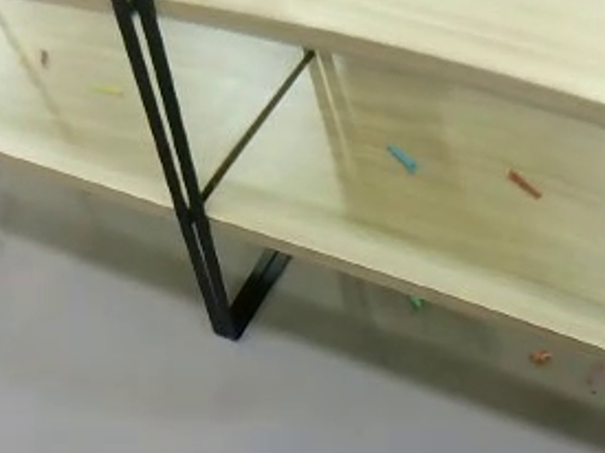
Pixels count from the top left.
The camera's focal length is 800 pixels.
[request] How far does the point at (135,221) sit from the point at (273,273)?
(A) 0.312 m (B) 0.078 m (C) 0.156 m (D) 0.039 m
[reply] (C) 0.156 m
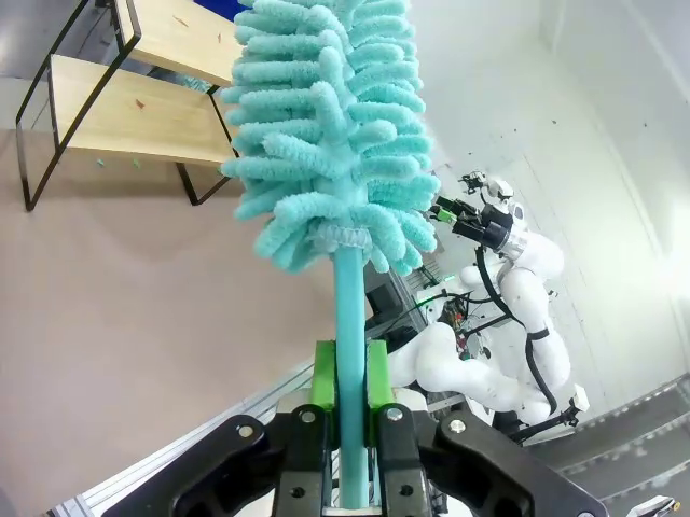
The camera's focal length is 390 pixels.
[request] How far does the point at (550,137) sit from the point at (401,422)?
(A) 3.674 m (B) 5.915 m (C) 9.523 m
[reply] (A) 3.674 m
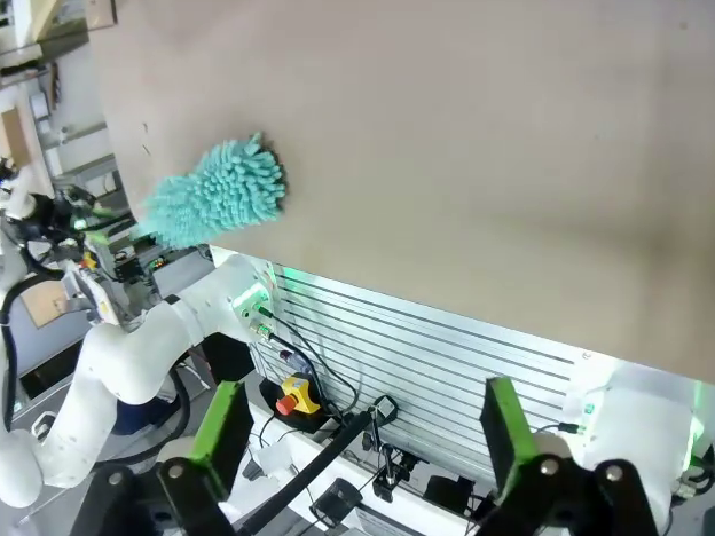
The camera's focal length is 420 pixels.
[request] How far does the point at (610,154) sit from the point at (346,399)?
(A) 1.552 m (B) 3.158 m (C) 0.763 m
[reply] (C) 0.763 m
